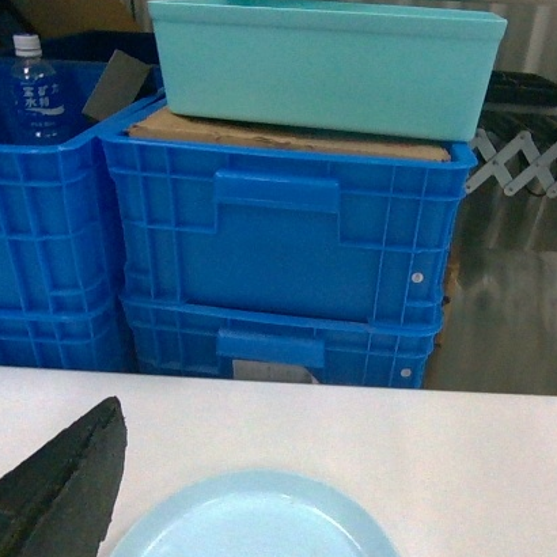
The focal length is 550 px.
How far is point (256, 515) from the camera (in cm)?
38.2
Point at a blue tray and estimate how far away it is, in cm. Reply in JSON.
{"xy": [253, 550], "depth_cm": 35.8}
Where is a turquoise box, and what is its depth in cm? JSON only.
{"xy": [326, 61], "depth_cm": 47.9}
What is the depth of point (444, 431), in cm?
46.8
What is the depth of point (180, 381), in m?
0.509
